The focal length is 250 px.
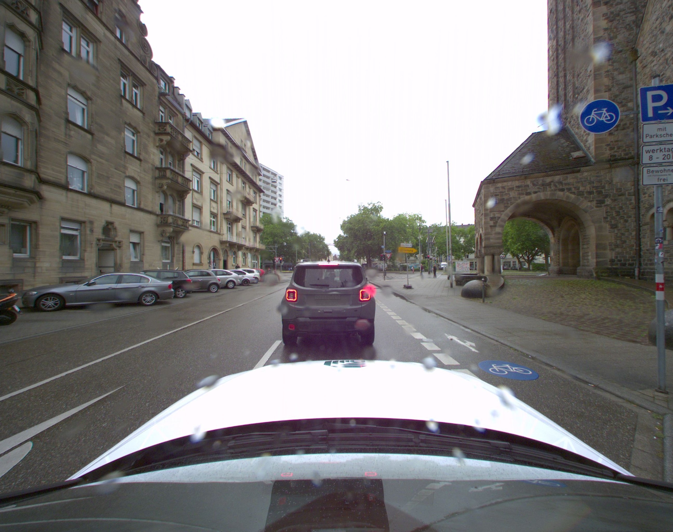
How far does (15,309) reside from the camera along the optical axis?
22.9 ft

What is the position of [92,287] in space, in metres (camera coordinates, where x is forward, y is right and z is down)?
(9.68, -9.57, 0.88)

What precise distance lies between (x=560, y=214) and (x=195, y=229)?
1209 inches

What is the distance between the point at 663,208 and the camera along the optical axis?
38.6 ft

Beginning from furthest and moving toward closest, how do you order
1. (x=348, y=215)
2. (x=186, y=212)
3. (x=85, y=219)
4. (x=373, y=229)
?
(x=348, y=215)
(x=373, y=229)
(x=186, y=212)
(x=85, y=219)

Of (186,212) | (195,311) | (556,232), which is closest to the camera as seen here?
(195,311)

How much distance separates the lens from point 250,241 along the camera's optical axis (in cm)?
4094

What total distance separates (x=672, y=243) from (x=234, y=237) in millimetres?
38163

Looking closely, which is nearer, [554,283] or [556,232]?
[554,283]

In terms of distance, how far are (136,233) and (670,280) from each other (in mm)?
30451

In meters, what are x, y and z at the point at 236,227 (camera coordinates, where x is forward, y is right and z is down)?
(35.71, -14.85, -5.17)

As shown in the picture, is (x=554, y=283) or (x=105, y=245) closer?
(x=554, y=283)

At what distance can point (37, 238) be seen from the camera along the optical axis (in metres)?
12.0

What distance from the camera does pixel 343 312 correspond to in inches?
176

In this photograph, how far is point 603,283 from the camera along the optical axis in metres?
12.5

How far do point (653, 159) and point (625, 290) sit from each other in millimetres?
10951

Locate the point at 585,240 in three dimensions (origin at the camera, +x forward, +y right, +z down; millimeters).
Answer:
(15075, 14651, -1389)

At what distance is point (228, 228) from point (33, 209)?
2223cm

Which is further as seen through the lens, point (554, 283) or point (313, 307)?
point (554, 283)

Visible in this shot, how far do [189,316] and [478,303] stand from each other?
34.7 feet

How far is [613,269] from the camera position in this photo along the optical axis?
13627mm

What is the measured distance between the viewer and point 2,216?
10.7 meters

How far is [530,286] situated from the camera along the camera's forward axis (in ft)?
41.0
